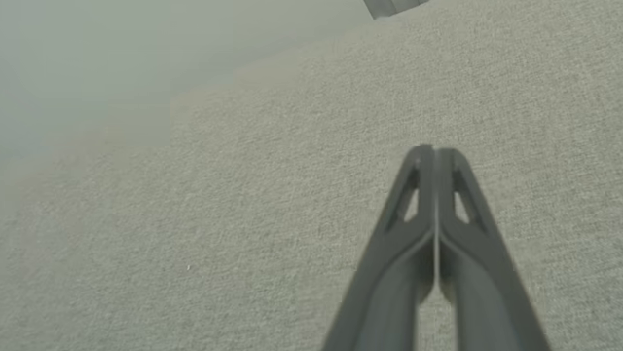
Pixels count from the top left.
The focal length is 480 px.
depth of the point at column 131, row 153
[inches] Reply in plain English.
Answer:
Depth: 17.7 in.
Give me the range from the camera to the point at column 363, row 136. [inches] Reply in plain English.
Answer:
Close to 11.1 in.
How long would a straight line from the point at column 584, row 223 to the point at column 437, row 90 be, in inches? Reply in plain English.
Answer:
Around 5.1 in.
